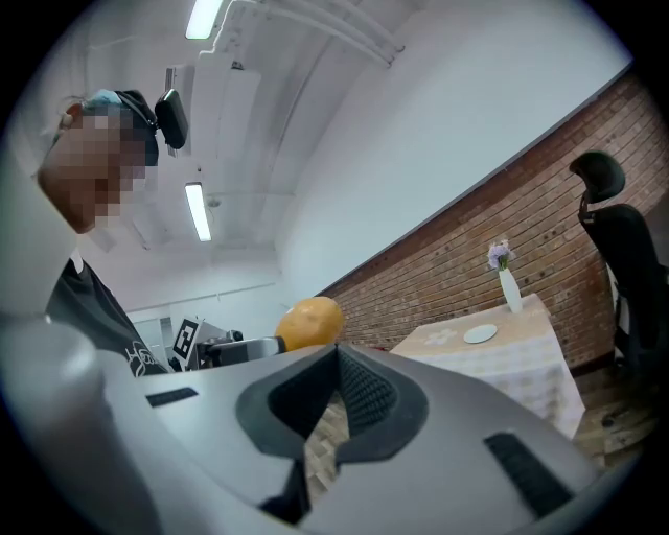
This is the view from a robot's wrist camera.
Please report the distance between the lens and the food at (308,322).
The camera is 16.0 centimeters from the food at (308,322).
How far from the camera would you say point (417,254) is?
Roughly 119.7 centimeters.
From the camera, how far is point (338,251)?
I'd say 179.7 centimeters.
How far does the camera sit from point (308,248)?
Close to 236.8 centimeters.
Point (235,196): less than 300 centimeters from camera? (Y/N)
Y
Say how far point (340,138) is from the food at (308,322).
Estimated: 196.5 centimeters.
